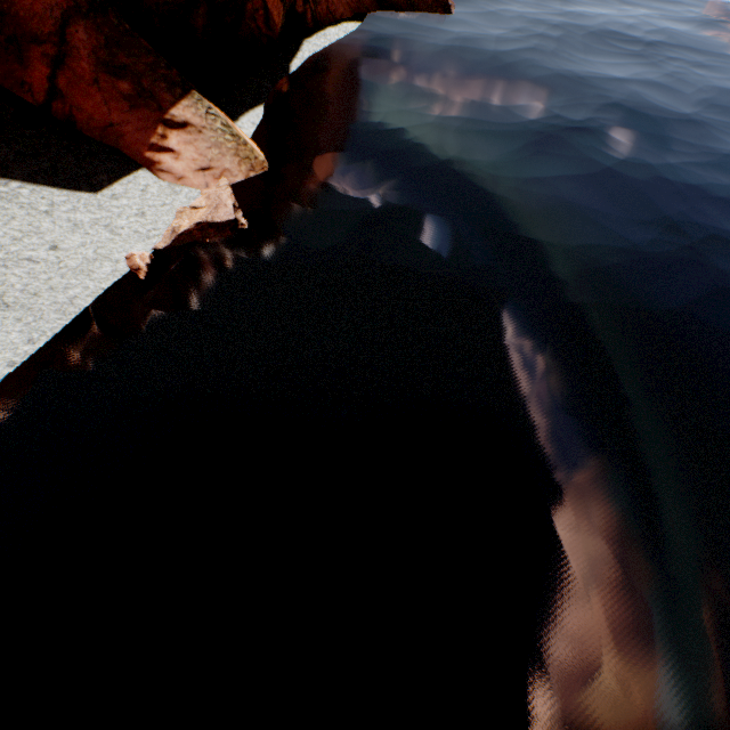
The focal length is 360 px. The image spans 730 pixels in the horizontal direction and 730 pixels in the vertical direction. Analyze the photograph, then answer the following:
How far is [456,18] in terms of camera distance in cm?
2422

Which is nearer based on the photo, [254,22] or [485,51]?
[254,22]

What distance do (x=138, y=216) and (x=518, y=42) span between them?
83.3 ft

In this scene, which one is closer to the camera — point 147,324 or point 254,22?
point 147,324

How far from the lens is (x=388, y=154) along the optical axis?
14.1 metres

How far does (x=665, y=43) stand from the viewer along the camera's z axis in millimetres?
24891

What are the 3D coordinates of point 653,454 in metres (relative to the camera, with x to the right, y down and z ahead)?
(6.43, 2.00, 8.15)

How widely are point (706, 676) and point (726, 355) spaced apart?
786 centimetres

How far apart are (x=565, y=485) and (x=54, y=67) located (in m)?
17.5

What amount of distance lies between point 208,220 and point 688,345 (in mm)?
13911

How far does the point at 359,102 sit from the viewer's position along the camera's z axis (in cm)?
1642

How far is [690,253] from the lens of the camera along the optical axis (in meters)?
12.3

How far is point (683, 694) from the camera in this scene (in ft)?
19.3

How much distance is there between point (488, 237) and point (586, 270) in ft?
10.4

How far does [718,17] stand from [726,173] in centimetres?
2852

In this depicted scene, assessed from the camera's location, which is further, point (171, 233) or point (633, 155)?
point (633, 155)

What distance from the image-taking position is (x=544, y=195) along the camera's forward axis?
1350cm

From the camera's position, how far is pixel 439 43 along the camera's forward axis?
21344mm

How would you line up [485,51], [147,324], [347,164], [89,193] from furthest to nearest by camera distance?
[485,51] > [347,164] > [89,193] > [147,324]

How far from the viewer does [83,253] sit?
9578 millimetres

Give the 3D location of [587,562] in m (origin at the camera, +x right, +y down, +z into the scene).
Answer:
(4.17, 3.70, 6.83)

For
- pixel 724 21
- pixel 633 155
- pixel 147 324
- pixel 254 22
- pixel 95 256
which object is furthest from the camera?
pixel 724 21

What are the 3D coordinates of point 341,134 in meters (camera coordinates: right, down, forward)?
(-0.94, -9.29, 14.68)
